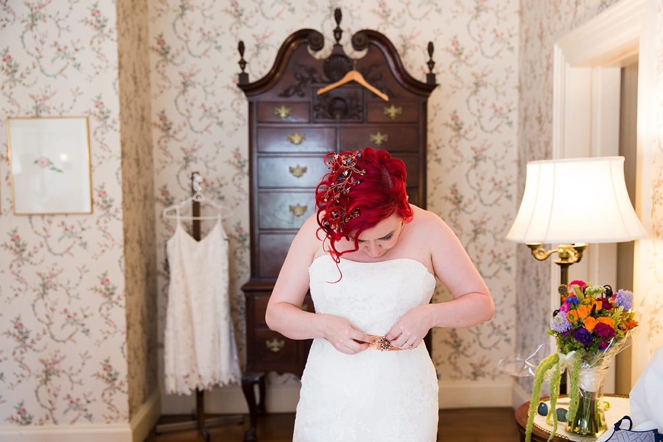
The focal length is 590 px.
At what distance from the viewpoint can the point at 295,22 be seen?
12.6 ft

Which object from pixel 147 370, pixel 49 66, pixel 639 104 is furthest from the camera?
pixel 147 370

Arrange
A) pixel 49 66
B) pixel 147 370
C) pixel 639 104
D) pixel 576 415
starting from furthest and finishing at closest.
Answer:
pixel 147 370 > pixel 49 66 > pixel 639 104 > pixel 576 415

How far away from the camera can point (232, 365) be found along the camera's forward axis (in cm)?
362

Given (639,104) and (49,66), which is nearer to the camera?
(639,104)

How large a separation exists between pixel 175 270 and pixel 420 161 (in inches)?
62.7

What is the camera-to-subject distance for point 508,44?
3906mm

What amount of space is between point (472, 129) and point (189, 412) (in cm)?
271

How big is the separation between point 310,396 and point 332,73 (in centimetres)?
222

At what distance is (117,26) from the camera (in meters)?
3.21

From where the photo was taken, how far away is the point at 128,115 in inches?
134

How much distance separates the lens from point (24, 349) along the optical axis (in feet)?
10.8

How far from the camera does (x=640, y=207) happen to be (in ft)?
7.34

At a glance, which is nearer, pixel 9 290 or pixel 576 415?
pixel 576 415

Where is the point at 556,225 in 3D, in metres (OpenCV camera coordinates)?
(0.79, 0.02, 2.07)

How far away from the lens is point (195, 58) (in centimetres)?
387

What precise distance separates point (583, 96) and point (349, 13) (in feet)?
5.35

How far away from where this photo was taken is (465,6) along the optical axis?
153 inches

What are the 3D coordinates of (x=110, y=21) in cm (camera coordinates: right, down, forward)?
(-120, -109, 319)

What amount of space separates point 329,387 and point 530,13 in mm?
2902

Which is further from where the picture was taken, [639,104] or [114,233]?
[114,233]

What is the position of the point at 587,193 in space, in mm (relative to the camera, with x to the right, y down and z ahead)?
(888, -94, 2027)

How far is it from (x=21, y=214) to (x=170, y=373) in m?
1.23
